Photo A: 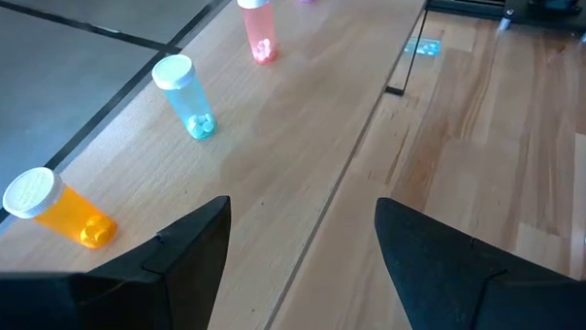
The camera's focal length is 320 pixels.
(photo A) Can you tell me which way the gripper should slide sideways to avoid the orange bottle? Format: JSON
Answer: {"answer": "right"}
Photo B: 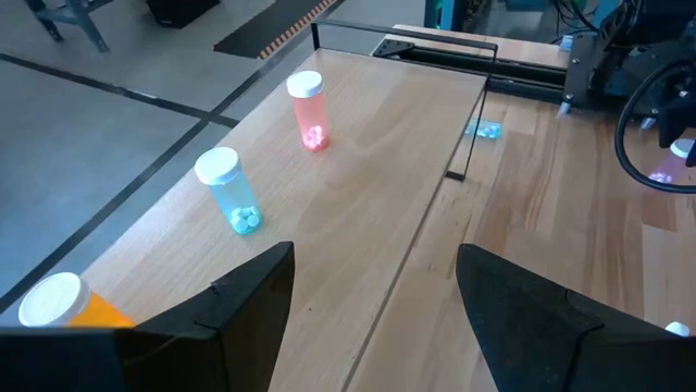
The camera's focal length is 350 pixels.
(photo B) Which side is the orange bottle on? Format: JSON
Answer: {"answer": "left"}
